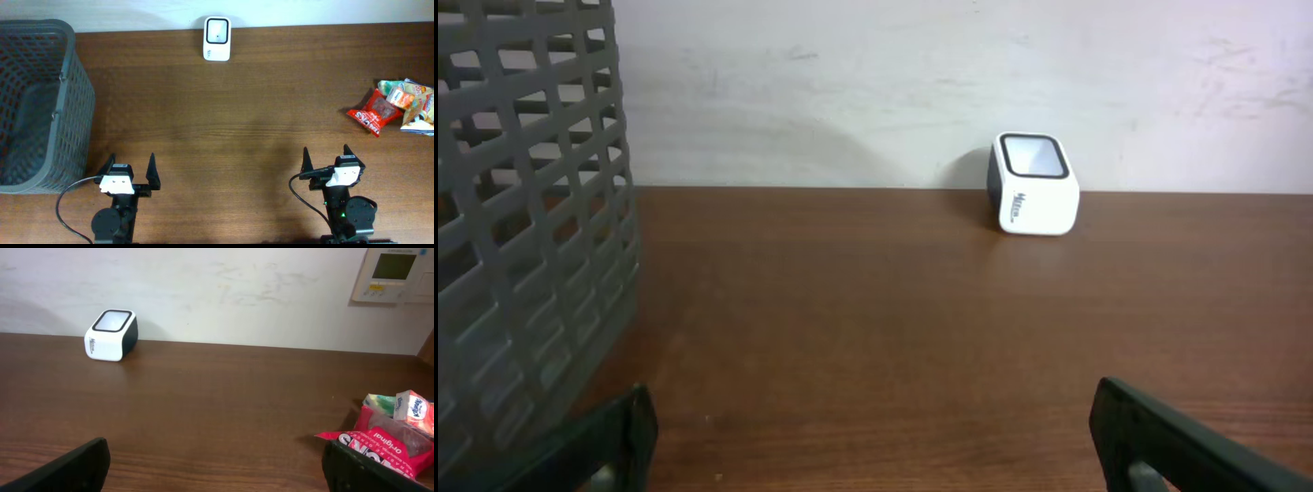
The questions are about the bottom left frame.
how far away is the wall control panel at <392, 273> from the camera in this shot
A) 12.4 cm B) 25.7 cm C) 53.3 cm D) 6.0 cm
C

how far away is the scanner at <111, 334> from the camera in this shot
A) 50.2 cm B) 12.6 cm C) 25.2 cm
A

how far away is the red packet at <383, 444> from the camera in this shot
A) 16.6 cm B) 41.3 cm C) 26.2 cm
C

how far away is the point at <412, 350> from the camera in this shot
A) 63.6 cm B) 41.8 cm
A

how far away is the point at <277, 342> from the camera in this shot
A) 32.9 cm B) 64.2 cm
B

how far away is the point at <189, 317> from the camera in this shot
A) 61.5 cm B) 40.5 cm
A

